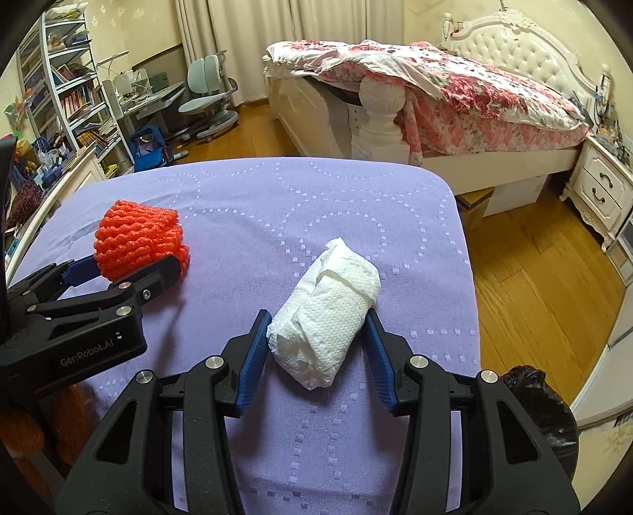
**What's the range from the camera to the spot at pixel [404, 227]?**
161 mm.

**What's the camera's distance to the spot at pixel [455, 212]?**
166 mm.

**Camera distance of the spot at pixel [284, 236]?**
168 mm.

